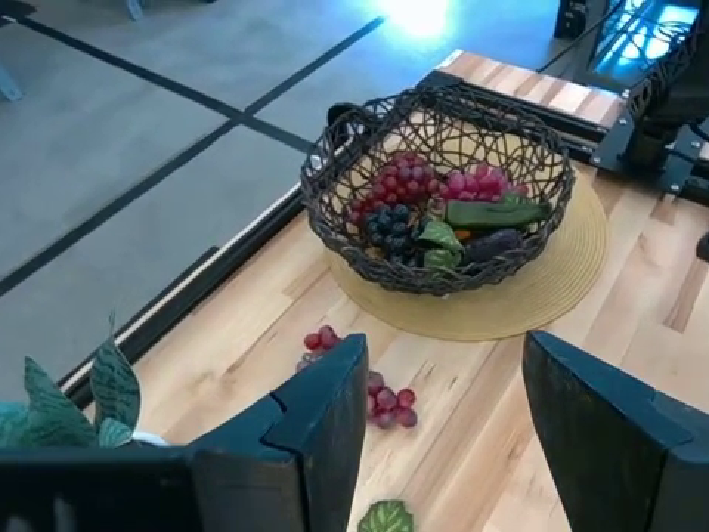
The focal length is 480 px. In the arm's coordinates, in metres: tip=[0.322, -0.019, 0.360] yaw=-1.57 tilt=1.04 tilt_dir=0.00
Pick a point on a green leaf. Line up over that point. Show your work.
Green leaf: pixel (436, 234)
Spot straight below the gripper: below the image
Error right in the image ≈ 0.025 m
Error up in the image ≈ 0.297 m
Image right, in the arm's axes = (cos(yaw), sin(yaw)) = (cos(-1.57), sin(-1.57)) = (0.001, -1.000)
Image up, in the arm's axes = (-sin(yaw), cos(yaw)) = (1.000, 0.001)
Move = error right × image right + error up × image up = 0.025 × (0.001, -1.000) + 0.297 × (1.000, 0.001) = (0.297, -0.025) m
New position = tip + move = (0.322, -0.019) + (0.297, -0.025) = (0.619, -0.044) m
Distance to move = √(0.297² + (-0.025)²) = 0.298 m
Lined up to begin with (within 0.02 m)? 0.298 ≥ 0.02, so no
